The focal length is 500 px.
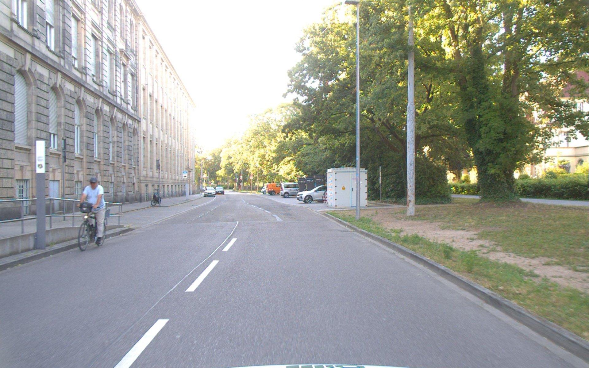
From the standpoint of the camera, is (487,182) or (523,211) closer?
(523,211)

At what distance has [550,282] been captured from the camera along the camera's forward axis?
7095mm

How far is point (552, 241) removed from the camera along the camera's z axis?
11.2 meters

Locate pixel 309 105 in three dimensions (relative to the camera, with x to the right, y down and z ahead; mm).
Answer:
(667, -4798, 32772)

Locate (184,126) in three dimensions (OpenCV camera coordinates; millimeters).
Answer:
(-17536, -7920, 75822)

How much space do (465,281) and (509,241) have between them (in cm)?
473

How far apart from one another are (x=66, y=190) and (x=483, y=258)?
21.9 m

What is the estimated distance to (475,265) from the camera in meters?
8.11

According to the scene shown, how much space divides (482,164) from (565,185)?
16.9m

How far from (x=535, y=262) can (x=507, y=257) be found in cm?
71

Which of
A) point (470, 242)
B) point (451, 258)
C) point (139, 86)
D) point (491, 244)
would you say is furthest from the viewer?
point (139, 86)

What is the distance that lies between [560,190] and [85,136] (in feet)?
109

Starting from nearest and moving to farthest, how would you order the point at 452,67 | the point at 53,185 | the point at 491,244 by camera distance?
1. the point at 491,244
2. the point at 452,67
3. the point at 53,185

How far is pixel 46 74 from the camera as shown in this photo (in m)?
22.5

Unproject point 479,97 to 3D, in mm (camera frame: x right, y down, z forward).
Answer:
(7920, -3495, 21728)

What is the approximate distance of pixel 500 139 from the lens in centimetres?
2246

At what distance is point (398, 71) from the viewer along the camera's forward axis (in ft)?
80.5

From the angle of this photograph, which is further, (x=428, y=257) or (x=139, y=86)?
(x=139, y=86)

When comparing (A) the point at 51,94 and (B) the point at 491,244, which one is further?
(A) the point at 51,94

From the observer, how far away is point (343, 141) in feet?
132

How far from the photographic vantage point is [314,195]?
42534 mm

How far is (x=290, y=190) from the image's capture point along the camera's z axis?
64.5 metres

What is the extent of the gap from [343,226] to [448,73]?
27.5ft
